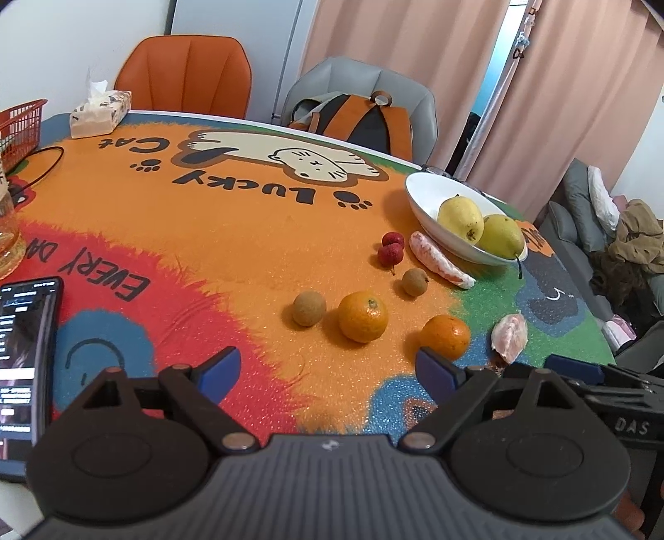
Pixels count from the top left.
Quick one: the orange chair at column 187, row 71 or the tissue pack at column 100, row 114, which is farther out from the camera? Answer: The orange chair.
Compute the depth of the white bowl at column 419, row 187 in camera coordinates. Use centimeters. Answer: 43.1 centimeters.
In this photo, does the backpack at column 361, row 116 lie less than 33 centimeters from the point the shot was taken from? Answer: No.
